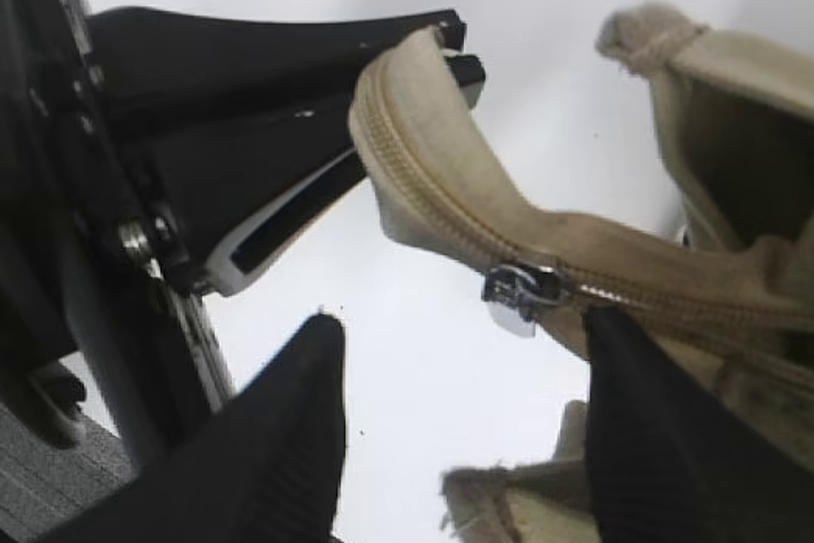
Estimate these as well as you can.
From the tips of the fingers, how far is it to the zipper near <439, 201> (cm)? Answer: 2.8 centimetres, roughly.
